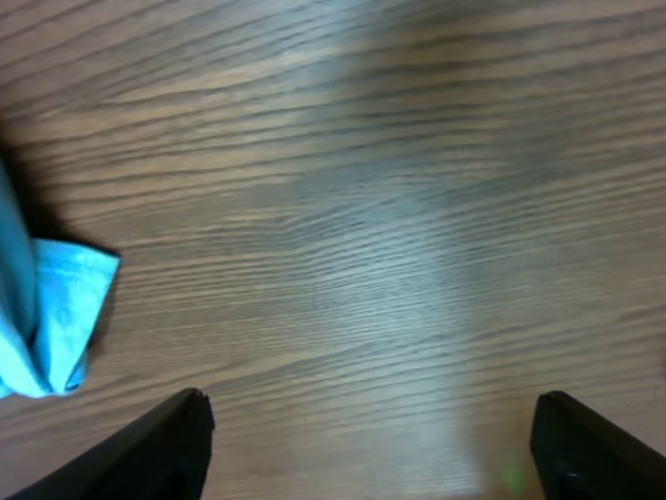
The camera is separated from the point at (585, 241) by 219 millimetres.
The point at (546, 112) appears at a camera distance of 190 millimetres.
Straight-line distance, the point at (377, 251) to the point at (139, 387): 194 millimetres.
